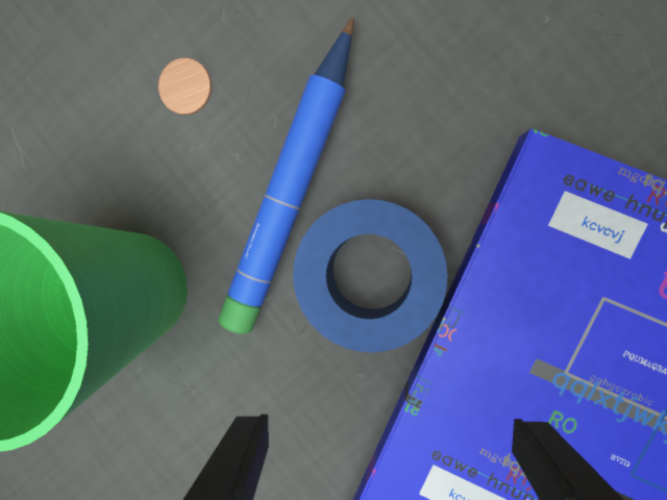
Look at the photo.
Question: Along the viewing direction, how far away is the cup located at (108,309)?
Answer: Around 13 centimetres

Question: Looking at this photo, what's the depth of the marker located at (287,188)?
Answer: Around 18 centimetres

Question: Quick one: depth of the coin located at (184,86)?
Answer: Around 19 centimetres

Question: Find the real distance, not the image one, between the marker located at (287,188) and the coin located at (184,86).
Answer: Around 6 centimetres

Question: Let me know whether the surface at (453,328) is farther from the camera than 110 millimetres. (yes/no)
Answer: Yes

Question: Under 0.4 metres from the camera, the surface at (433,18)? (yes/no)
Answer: Yes

